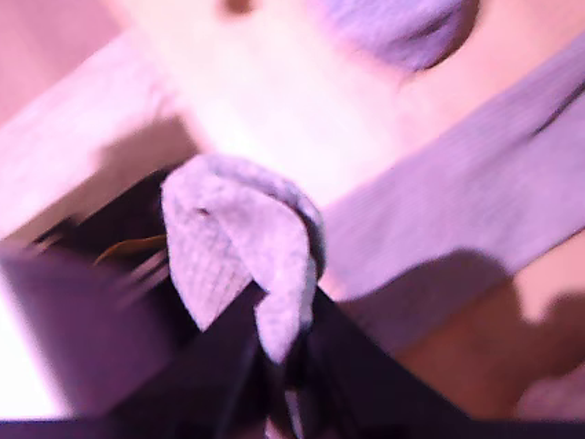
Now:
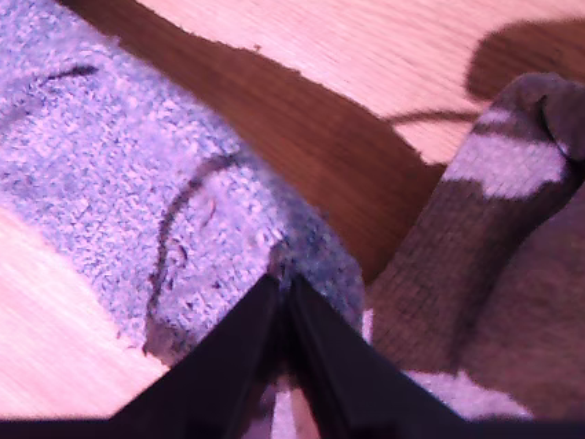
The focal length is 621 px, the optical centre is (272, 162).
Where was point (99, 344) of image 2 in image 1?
[306, 85]
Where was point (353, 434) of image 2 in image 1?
on the gripper
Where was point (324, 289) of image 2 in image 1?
moved
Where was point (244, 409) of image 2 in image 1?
on the gripper
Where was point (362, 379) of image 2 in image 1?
on the gripper
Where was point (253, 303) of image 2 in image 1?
on the gripper
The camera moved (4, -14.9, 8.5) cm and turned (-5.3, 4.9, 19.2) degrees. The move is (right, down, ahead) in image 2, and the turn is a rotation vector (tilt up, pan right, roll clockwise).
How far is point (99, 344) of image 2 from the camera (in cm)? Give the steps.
In image 1: (306, 85)
Lens distortion: small
Without the rotation = (306, 85) rotated by (5.3, -4.9, -19.2) degrees = (217, 29)
Shift in y = 29 - 344 = -315 px
Pixels from centre = 29 - 162 = -133 px
Depth = (focal length * move down - pixels from centre * move ahead) / shift = (621 * (-14.9) - (-133) * 8.5) / (-315) = (-9252.9 - (-1130.5)) / (-315) = -8122.4 / (-315) = 25.8 cm
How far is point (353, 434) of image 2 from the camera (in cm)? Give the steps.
In image 1: it moves with the camera, so can't triangulate
Depth ~ 7.3 cm
